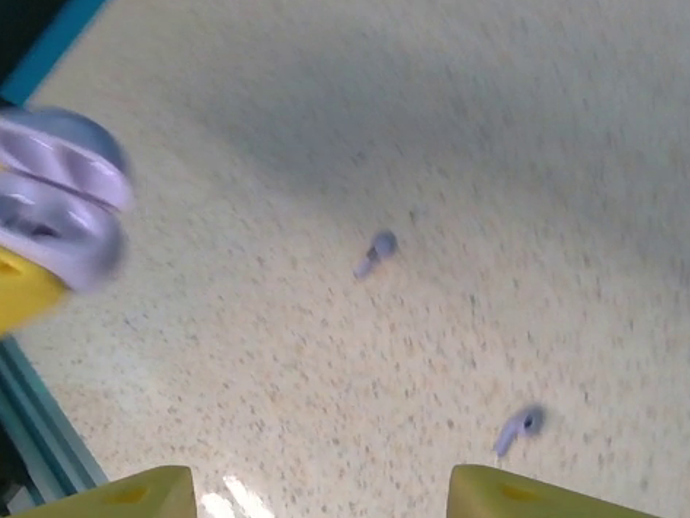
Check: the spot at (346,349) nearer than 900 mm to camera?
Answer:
yes
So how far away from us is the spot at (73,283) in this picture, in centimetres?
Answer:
16.1 cm
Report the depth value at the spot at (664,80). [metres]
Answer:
0.356 m
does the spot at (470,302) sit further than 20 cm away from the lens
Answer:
yes
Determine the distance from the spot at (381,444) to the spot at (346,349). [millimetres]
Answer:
63 mm
